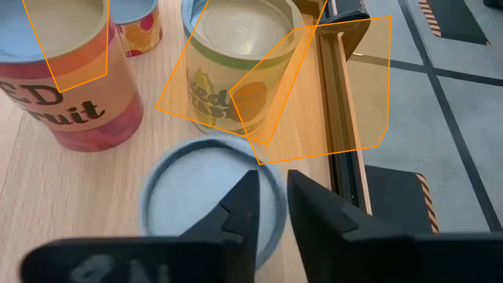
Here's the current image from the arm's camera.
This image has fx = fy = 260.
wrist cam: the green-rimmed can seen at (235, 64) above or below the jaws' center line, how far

Up by 0.048 m.

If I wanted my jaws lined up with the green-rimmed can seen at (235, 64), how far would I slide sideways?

Left by 0.018 m.

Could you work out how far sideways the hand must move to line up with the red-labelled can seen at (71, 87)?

Left by 0.093 m.

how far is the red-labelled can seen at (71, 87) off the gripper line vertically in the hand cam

Up by 0.038 m.

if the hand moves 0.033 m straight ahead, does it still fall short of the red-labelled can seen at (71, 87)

No.

